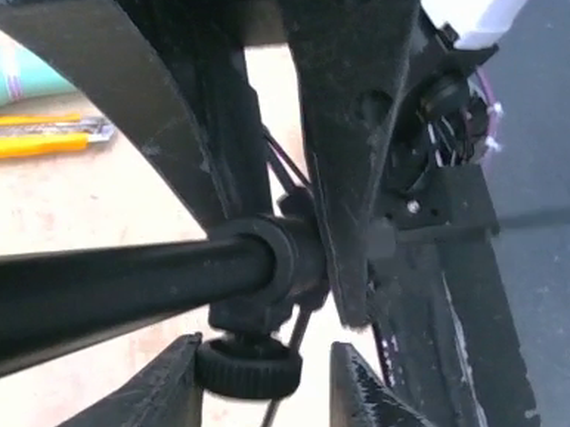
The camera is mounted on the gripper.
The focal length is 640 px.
Q1. Set the gripper width for the small knob: how wide is it? In mm, please. Roughly is fine.
A1. Around 12 mm

Q2. What is the maximum extent of the small knob? In mm, please. Roughly is fine.
A2. Around 21 mm

